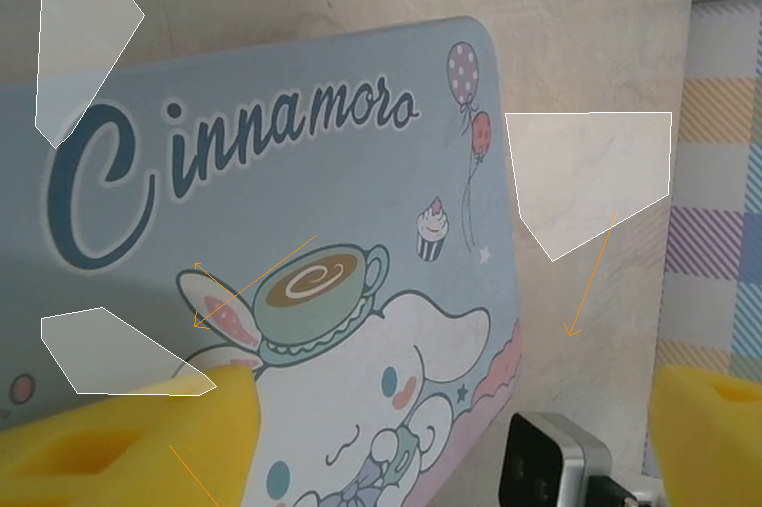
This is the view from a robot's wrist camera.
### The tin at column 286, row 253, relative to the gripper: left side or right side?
left

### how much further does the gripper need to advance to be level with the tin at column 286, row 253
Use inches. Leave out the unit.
1.0

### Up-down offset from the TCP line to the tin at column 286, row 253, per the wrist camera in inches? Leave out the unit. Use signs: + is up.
+0.5

